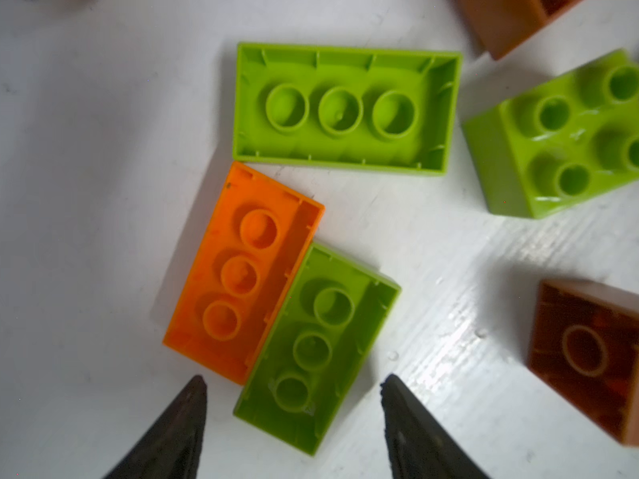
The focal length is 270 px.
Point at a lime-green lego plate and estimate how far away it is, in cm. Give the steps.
Position in the image: (338, 107)
Endpoints: (235, 103), (454, 114)
Size in pixels = √((454 − 235)² + (114 − 103)²) = 219 px
True size ≈ 6.3 cm
Distance = focal length × true size ÷ size in pixels = 270 × 6.3 ÷ 219 = 7.8 cm
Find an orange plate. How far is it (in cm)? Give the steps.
Position in the image: (264, 222)
Endpoints: (197, 361), (280, 184)
Size in pixels = √((280 − 197)² + (361 − 184)²) = 195 px
True size ≈ 6.4 cm
Distance = focal length × true size ÷ size in pixels = 270 × 6.4 ÷ 195 = 8.9 cm
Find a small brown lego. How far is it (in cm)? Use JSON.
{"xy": [604, 336], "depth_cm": 7.1}
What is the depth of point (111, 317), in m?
0.11
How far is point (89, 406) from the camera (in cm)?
11.5
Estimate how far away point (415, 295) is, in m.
0.10
